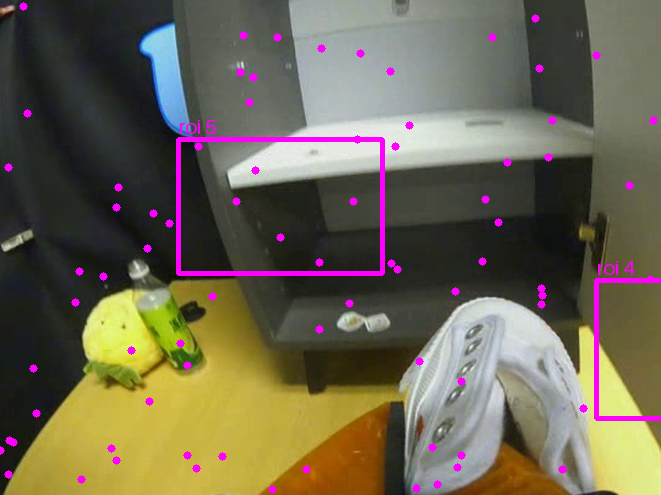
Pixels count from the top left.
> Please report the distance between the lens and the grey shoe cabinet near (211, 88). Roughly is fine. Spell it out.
Three hundred eighteen millimetres.
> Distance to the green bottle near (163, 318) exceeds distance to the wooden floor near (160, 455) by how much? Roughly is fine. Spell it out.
Ninety-eight millimetres.
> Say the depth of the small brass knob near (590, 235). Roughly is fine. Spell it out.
Two hundred ninety-seven millimetres.
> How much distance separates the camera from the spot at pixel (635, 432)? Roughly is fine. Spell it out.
Two hundred eighty-six millimetres.
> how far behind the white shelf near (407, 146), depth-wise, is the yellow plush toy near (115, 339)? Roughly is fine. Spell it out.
Two hundred twenty-five millimetres.
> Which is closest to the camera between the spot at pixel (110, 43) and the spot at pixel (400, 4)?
The spot at pixel (400, 4).
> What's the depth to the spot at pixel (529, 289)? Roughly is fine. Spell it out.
Three hundred ninety-five millimetres.
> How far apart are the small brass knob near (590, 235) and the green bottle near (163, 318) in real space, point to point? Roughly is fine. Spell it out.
Five hundred seventeen millimetres.
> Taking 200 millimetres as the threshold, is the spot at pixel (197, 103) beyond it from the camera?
Yes.
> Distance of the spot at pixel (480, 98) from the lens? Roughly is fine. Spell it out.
Five hundred fifteen millimetres.
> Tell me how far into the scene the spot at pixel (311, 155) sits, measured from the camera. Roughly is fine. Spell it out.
Three hundred forty-five millimetres.
